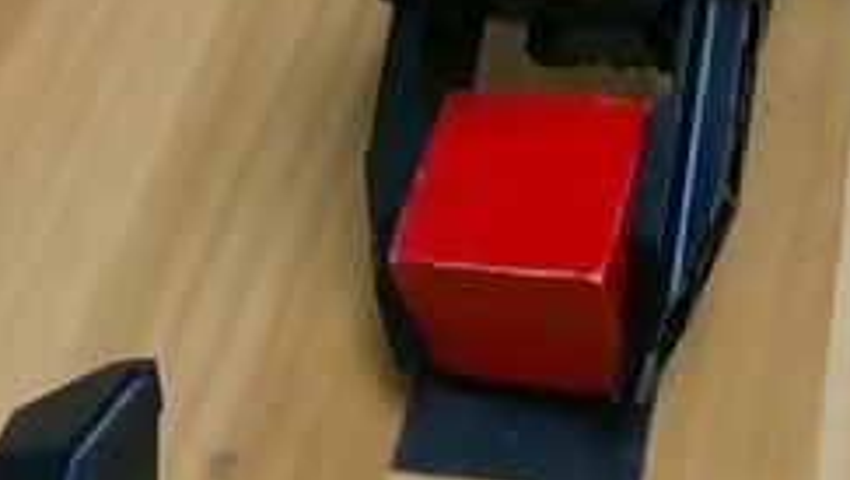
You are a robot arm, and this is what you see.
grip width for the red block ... 1.7 inches.
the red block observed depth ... 9.8 inches.
